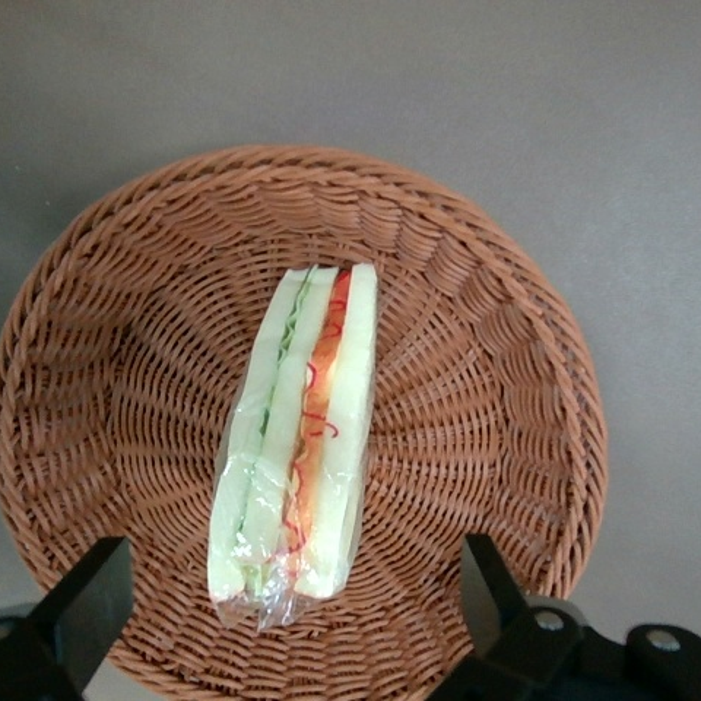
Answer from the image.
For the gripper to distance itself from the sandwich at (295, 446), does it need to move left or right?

right

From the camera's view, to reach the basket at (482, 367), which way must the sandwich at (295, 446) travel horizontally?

right

